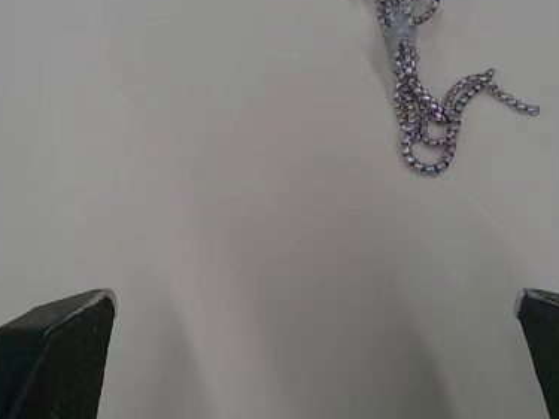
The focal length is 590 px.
I need to know which is nearer the camera, the surface at column 483, row 117 or the surface at column 39, row 318.
surface at column 39, row 318
What's the straight distance from the surface at column 230, row 163 over to the surface at column 39, row 318? Measure in cm. No need to be exact. Digits only.
8
I want to know how far the surface at column 458, row 152 is from the camera. Measure in cm. No need to be exact. Digits only.
15
Is the surface at column 167, row 354 in front of the surface at column 230, row 163, as seen from the camera?
Yes
